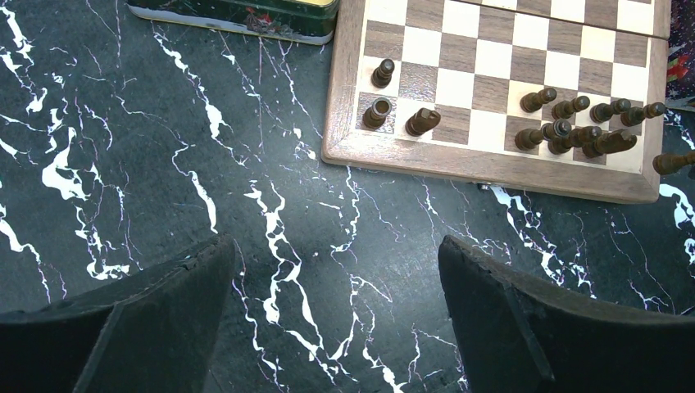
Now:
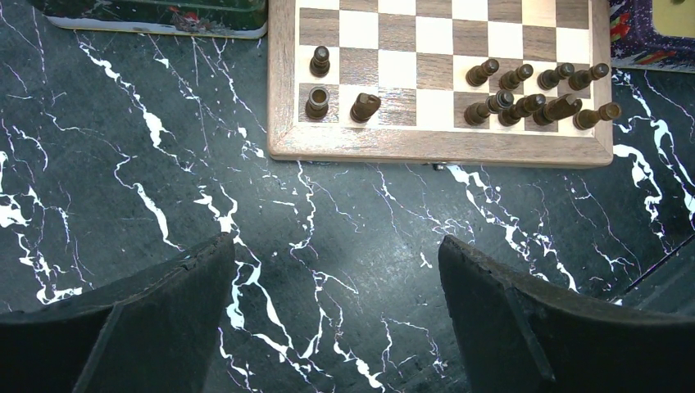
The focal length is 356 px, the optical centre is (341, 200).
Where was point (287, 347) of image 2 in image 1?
[317, 347]
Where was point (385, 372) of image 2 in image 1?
[410, 383]
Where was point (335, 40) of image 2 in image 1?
[398, 54]
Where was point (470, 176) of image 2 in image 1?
[512, 199]
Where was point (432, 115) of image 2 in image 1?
[483, 136]
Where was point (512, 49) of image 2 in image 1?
[568, 80]
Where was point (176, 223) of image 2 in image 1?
[225, 213]
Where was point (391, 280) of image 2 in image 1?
[425, 292]
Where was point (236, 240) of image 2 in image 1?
[280, 237]
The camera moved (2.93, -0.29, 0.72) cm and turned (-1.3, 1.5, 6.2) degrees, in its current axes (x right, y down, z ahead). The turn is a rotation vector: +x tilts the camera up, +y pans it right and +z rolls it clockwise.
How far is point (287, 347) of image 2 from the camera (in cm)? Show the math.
Same point in image 1: (317, 347)
Lens distortion: small
Without the rotation = (317, 347) rotated by (1.3, -1.5, -6.2) degrees = (323, 340)
Parallax in x = 323 − 287 = 36 px
Pixels from centre = 323 − 341 = -18 px
Depth = (focal length × move right − pixels from centre × move ahead) ÷ parallax = (356 × 2.93 − (-18) × 0.72) ÷ 36 = (1043.08 − (-12.96)) ÷ 36 = 1056.04 ÷ 36 = 29.3 cm
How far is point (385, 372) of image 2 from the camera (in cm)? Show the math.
Same point in image 1: (410, 383)
Lens distortion: small
Without the rotation = (410, 383) rotated by (1.3, -1.5, -6.2) degrees = (418, 364)
Parallax in x = 418 − 385 = 33 px
Pixels from centre = 418 − 341 = 77 px
Depth = (focal length × move right − pixels from centre × move ahead) ÷ parallax = (356 × 2.93 − 77 × 0.72) ÷ 33 = (1043.08 − 55.44) ÷ 33 = 987.64 ÷ 33 = 29.9 cm
